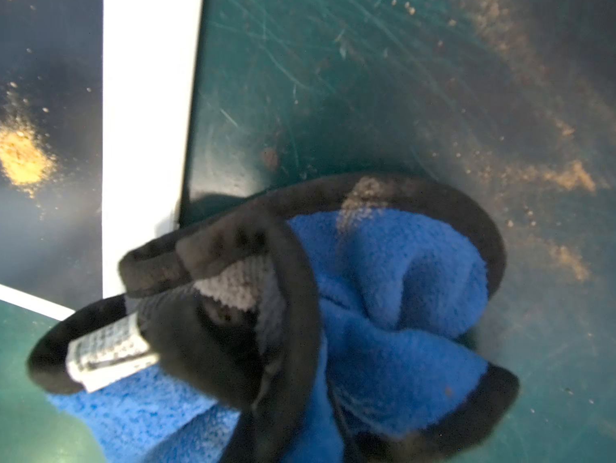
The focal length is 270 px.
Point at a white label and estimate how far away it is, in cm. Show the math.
Position in the image: (109, 354)
Opposite edges: (68, 373), (143, 338)
Span in the image = sqrt((143 - 68)^2 + (373 - 338)^2) = 83 px
True span: about 2.3 cm
Distance = focal length * true span / span in the image = 270 * 2.3 / 83 = 7.5 cm
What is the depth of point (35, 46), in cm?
8.8
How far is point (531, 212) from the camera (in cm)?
8.3
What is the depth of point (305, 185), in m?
0.084
